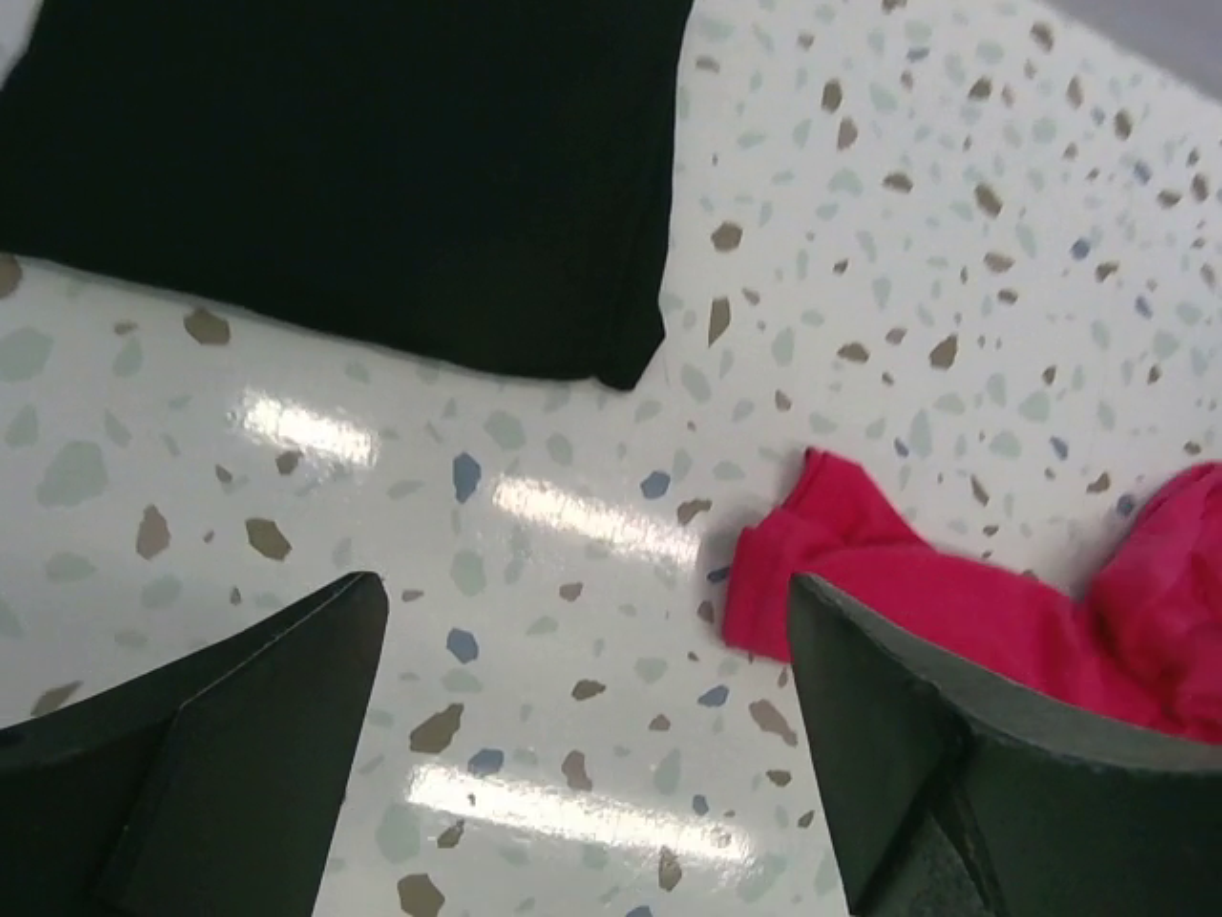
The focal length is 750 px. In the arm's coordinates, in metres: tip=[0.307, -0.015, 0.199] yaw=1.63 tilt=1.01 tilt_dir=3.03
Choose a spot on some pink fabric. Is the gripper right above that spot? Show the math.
Pink fabric: pixel (1131, 654)
Spot straight below the gripper: (487, 580)
Gap right in the picture ≈ 0.325 m
Gap up in the picture ≈ -0.037 m
Picture right, in the arm's axes = (cos(yaw), sin(yaw)) = (cos(1.63), sin(1.63)) = (-0.059, 0.998)
Picture up, in the arm's axes = (-sin(yaw), cos(yaw)) = (-0.998, -0.059)
Move = gap right × picture right + gap up × picture up = 0.325 × (-0.059, 0.998) + (-0.037) × (-0.998, -0.059) = (0.018, 0.327) m
Target = tip + move = (0.307, -0.015) + (0.018, 0.327) = (0.325, 0.312) m
Length of the move = √(0.018² + 0.327²) = 0.327 m
Lined up (within 0.02 m)? 0.327 ≥ 0.02, so no
